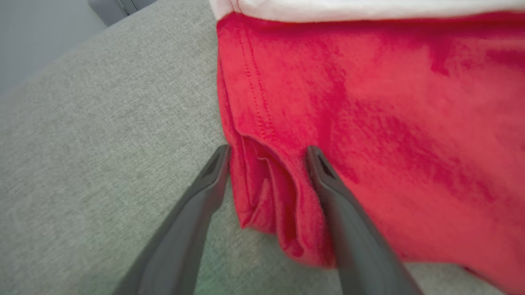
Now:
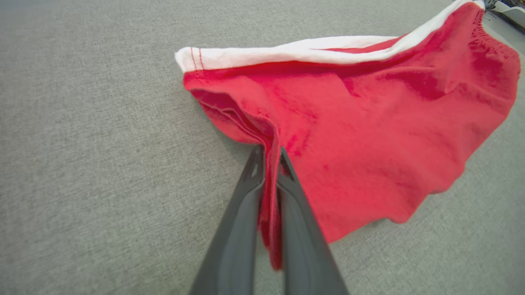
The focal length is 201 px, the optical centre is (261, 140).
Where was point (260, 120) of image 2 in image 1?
moved
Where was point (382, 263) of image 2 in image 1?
out of view
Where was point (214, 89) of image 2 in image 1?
moved
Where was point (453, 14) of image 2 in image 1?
out of view
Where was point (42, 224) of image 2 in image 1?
out of view
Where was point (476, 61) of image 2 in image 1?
out of view
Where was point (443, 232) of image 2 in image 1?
out of view
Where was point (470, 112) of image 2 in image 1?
out of view
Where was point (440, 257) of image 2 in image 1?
out of view
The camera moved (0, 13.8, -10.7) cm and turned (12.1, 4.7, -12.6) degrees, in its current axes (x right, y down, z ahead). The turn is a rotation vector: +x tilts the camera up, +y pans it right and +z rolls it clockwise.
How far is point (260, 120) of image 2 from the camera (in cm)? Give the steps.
In image 1: it moved, so can't triangulate
Depth ≈ 11.5 cm
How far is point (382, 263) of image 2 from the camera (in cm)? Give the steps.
In image 1: out of view, so can't triangulate
Depth ≈ 12.3 cm
